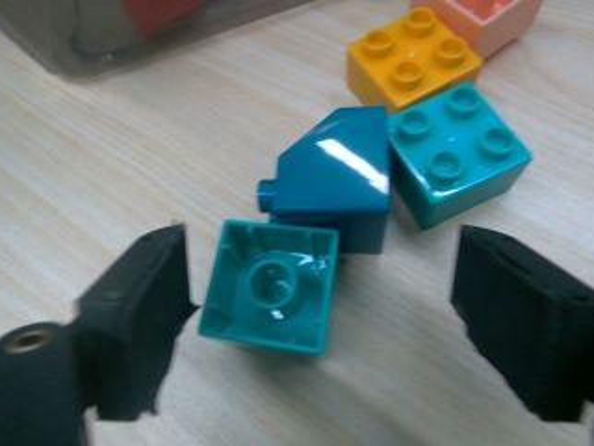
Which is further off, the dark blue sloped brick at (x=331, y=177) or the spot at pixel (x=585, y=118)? the spot at pixel (x=585, y=118)
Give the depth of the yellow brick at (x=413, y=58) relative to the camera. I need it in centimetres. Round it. It's roughly 13 centimetres from the lens.
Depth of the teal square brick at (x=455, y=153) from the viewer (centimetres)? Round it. I'd estimate 11 centimetres.
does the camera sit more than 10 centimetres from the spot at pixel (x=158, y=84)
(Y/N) Y
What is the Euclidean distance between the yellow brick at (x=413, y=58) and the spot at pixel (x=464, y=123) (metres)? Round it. ~0.03 metres
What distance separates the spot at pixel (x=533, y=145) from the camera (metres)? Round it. The depth is 0.13 metres.
